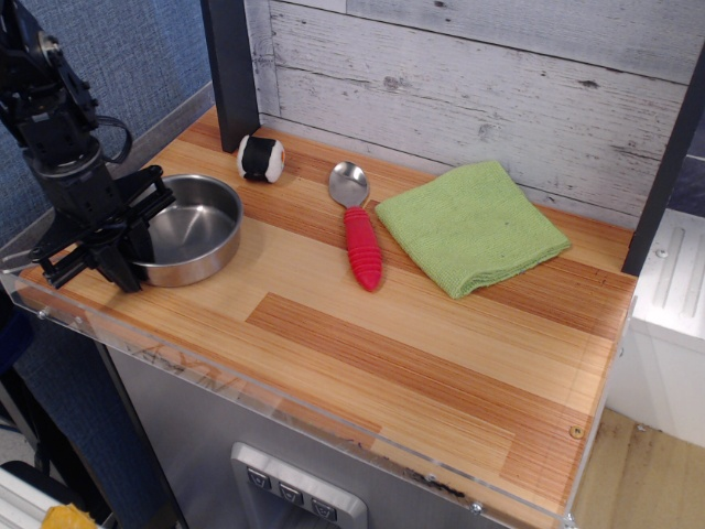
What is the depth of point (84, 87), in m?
0.40
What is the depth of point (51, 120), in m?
0.37
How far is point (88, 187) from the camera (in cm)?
40.9
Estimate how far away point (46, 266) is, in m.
0.42
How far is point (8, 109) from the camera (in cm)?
38.0
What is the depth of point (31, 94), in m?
0.39
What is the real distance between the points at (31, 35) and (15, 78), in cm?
2.3
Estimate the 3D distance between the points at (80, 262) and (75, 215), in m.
0.03
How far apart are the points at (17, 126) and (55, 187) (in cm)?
5.1
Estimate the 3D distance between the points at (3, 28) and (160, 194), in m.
0.16
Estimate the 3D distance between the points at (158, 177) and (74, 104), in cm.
9.3
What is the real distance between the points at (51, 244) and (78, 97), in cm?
9.6
